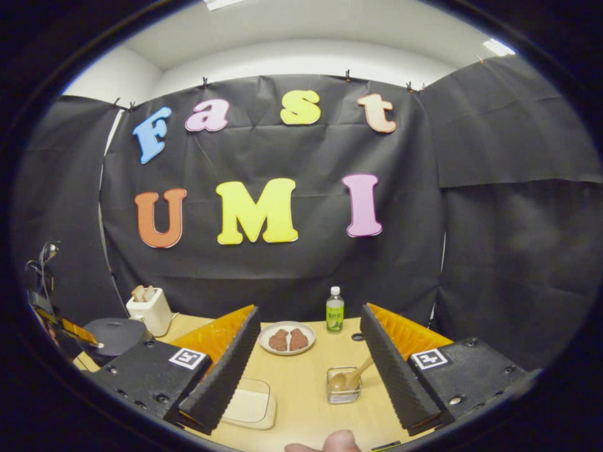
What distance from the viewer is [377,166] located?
0.86 metres

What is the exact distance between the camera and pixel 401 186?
0.88m

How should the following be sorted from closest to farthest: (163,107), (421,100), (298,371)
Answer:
(298,371) → (163,107) → (421,100)

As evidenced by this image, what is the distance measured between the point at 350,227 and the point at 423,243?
39.3cm

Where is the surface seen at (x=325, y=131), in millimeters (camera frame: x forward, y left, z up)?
(869, -111, 514)

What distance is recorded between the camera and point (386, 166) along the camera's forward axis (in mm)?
850

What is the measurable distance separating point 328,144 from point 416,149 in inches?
18.78

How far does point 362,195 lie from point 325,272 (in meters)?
0.42

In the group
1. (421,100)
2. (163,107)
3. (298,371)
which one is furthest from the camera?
(421,100)

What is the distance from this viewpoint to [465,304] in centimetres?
63.4

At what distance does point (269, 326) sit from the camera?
2.189 feet

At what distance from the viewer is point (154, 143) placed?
74.4cm

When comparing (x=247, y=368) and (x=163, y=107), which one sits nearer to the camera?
(x=247, y=368)

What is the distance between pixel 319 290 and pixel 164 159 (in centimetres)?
101.9

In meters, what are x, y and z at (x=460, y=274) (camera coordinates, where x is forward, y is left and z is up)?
(0.710, -0.744, -0.257)

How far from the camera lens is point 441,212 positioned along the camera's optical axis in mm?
849

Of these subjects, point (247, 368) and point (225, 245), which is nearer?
point (247, 368)

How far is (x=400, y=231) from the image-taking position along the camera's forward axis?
0.87 m

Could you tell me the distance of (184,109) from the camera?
76.6 centimetres

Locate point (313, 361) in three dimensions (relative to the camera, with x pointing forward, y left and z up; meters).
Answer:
(0.479, -0.032, -0.463)

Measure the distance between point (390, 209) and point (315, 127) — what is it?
564 millimetres

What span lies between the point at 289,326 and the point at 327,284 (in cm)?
27.2

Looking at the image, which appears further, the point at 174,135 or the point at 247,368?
the point at 174,135
